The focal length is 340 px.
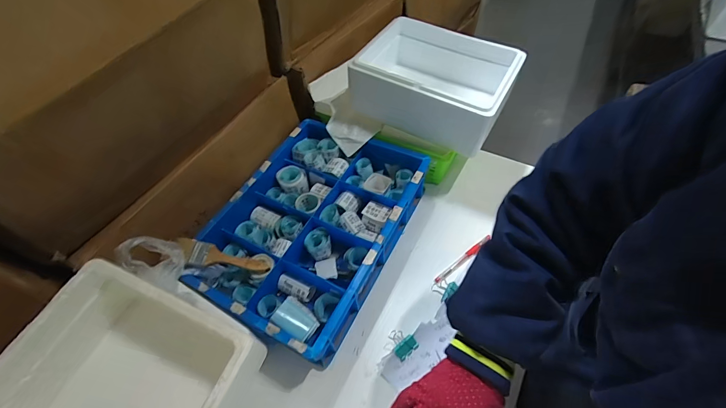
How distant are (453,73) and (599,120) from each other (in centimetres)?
49.0

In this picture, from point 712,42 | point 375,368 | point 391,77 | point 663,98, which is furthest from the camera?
point 712,42

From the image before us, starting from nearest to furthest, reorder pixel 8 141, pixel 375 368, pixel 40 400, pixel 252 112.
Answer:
1. pixel 8 141
2. pixel 40 400
3. pixel 375 368
4. pixel 252 112

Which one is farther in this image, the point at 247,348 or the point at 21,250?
the point at 21,250

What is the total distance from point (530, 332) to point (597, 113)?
0.225 metres

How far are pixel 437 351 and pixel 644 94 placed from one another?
454 mm

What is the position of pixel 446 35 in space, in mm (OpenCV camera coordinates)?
(175, -355, 706)

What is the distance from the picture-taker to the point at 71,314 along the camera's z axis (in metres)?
0.386

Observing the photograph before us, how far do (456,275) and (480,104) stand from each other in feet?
1.295

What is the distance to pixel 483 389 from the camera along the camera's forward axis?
341 mm

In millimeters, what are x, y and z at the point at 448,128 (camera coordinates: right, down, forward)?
(184, -163, 723)

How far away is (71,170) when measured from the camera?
390 millimetres

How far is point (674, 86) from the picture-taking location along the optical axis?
0.250 m

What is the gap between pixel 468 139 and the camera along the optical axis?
0.726m

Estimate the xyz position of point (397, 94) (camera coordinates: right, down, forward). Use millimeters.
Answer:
(71, -227, 695)

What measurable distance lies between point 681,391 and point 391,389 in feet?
1.403

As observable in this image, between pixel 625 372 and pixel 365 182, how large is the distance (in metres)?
0.535

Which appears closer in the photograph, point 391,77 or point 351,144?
point 391,77

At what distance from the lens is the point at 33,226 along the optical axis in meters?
0.385

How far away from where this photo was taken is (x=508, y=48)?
0.665 meters

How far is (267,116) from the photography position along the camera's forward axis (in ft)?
2.364

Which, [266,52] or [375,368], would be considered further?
[266,52]

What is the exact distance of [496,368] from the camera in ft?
1.143
